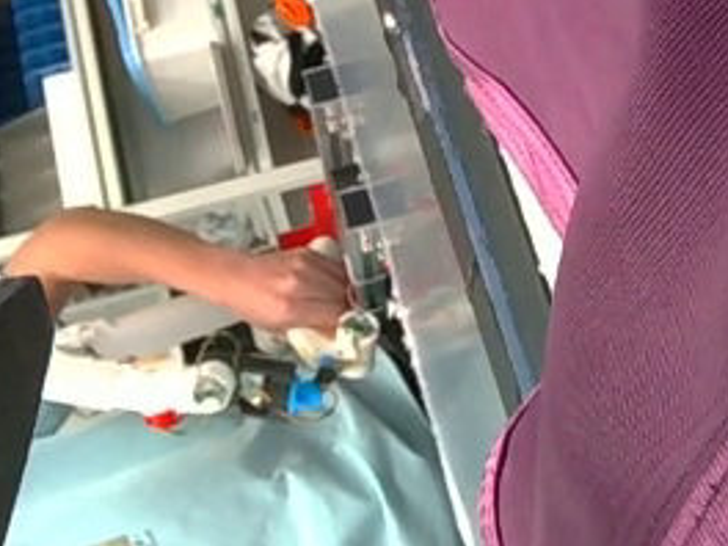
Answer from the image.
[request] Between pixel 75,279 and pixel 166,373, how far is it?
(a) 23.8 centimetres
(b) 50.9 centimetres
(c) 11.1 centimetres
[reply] (a)
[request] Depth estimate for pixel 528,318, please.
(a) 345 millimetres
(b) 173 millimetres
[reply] (a)
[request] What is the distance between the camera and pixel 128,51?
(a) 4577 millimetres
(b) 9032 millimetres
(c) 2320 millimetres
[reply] (c)
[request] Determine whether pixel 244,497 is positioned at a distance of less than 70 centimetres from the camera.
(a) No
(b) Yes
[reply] (a)
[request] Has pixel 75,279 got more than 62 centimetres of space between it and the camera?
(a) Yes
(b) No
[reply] (a)
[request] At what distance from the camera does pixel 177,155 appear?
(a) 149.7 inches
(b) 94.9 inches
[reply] (b)
